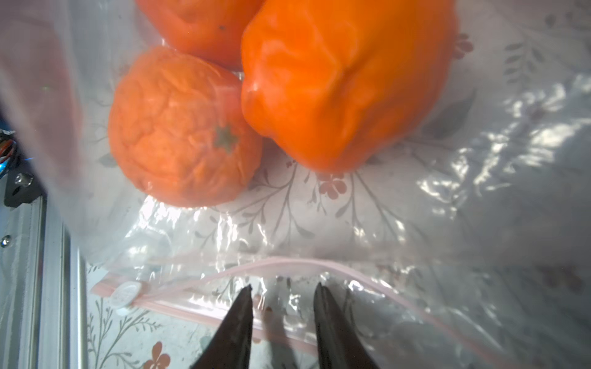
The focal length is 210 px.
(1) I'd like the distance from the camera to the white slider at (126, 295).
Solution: Roughly 0.131m from the viewpoint.
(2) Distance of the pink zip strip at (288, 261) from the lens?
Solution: The camera is 0.106m from the pink zip strip at (288, 261).
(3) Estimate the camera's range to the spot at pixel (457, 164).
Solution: Depth: 0.095m.
